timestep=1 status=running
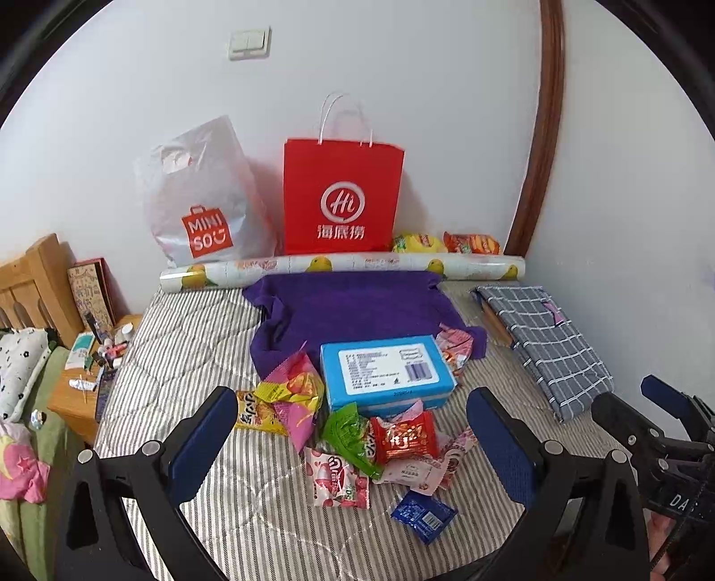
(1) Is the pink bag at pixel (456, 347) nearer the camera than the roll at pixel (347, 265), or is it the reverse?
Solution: The pink bag
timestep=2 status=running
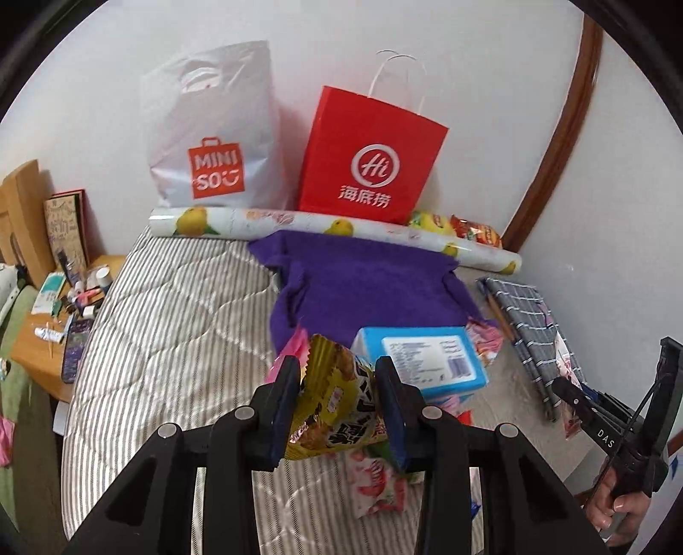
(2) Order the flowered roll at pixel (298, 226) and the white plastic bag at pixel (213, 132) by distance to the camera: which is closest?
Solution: The white plastic bag
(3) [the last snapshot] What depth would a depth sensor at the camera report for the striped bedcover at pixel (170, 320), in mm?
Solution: 282 mm
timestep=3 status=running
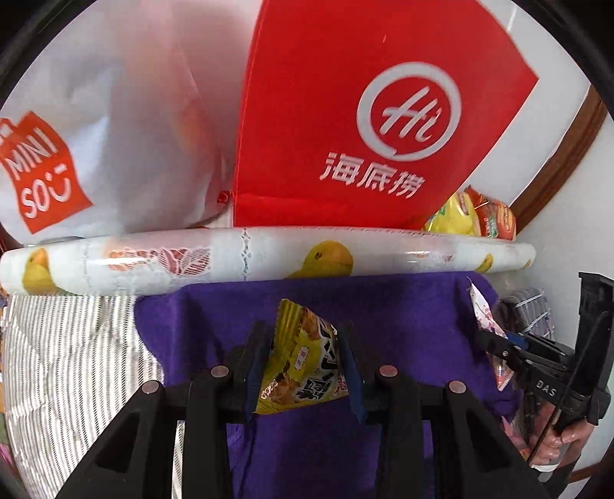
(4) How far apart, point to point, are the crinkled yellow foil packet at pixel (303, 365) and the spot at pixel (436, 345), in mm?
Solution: 187 mm
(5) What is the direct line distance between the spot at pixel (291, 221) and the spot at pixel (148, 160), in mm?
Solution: 135 mm
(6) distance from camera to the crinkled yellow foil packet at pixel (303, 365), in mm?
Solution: 99 mm
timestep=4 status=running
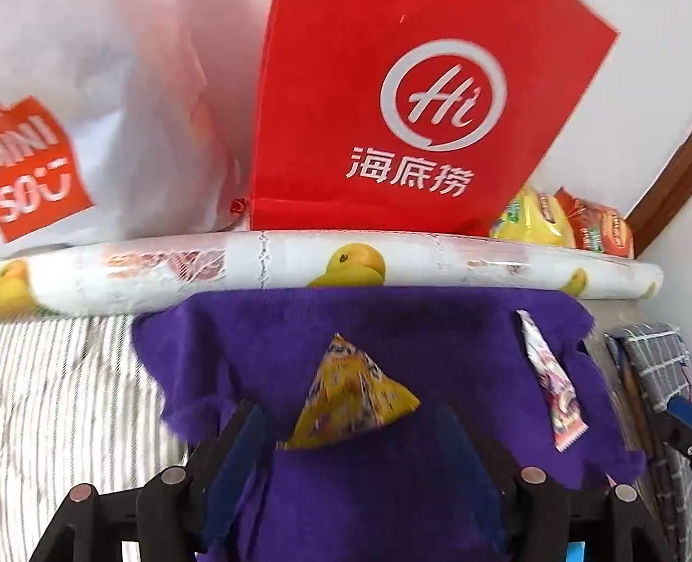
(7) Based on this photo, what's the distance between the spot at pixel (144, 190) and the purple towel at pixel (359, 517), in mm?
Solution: 239 mm
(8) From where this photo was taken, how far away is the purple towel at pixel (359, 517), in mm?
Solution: 166 mm
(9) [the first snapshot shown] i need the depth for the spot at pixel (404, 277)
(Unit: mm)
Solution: 551 mm
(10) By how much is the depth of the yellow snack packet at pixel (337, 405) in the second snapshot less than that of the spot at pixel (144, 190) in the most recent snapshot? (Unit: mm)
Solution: 83 mm
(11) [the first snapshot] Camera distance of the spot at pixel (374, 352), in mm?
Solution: 342 mm
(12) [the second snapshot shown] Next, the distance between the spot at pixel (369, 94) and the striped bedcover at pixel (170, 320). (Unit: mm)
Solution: 542 mm
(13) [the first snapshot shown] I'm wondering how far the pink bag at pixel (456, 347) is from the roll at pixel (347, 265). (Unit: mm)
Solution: 270 mm
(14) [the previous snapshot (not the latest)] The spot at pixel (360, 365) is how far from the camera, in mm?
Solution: 77 mm
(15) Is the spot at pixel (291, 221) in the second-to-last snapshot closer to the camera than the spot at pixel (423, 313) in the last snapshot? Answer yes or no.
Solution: Yes
